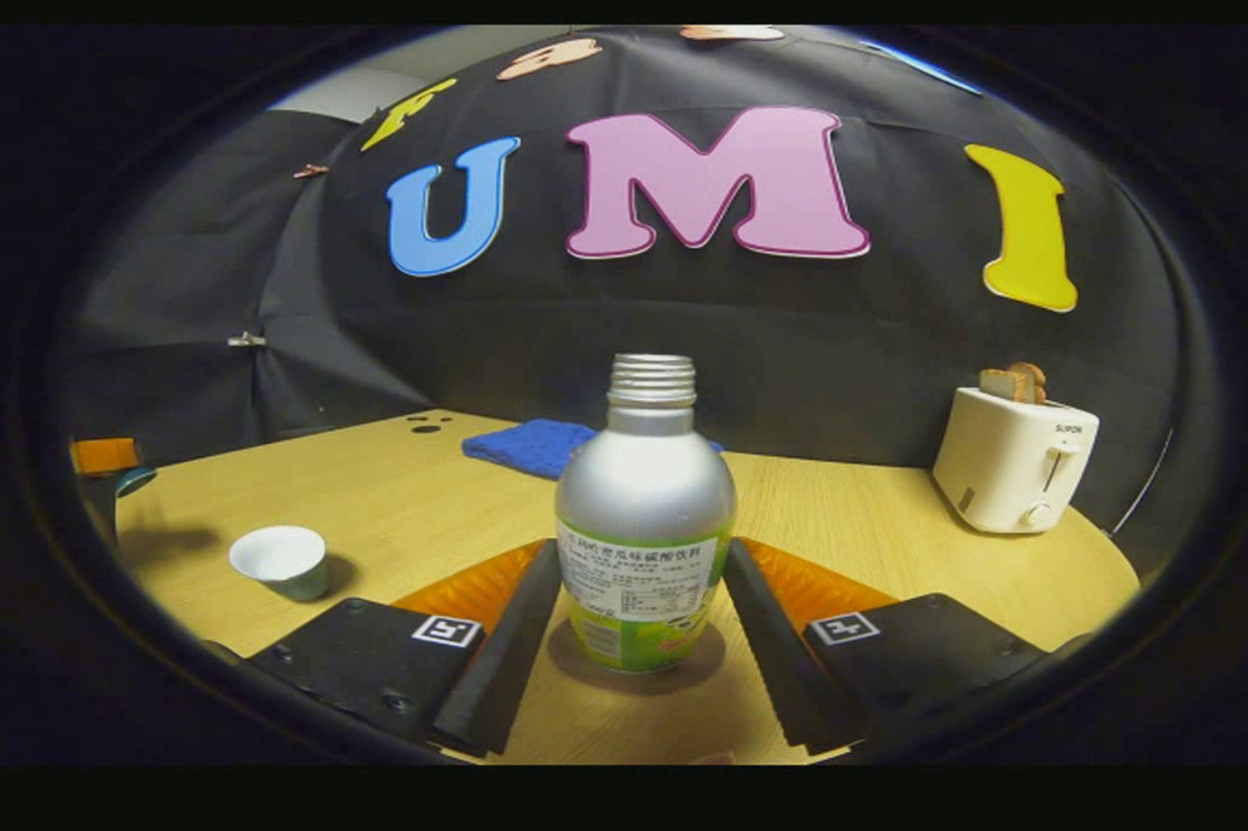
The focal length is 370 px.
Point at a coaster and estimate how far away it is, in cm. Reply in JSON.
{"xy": [700, 664], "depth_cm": 14.8}
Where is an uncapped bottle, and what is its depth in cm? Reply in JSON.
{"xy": [646, 529], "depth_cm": 10.5}
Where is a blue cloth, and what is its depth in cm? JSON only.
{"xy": [525, 444], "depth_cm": 44.0}
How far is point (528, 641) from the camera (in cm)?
8.6
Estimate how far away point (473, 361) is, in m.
0.59
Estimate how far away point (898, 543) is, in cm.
24.2
